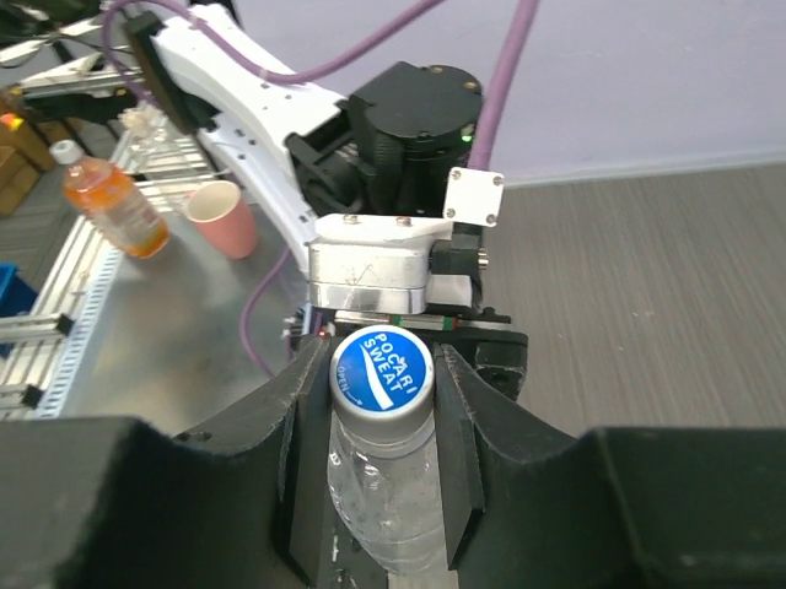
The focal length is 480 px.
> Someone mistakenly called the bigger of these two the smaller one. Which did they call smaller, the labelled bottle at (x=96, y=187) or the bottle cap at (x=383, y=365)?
The labelled bottle.
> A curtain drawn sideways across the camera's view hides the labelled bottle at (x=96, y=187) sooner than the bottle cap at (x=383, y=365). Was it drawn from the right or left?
Left.
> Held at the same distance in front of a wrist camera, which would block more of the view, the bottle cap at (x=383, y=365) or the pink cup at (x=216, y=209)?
The pink cup.
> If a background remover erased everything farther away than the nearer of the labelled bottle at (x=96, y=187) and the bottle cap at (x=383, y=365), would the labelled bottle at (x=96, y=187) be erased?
Yes.
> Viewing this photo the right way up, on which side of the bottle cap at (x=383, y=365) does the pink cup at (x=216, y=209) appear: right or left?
Left.
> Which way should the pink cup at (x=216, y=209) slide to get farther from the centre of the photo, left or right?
Left.
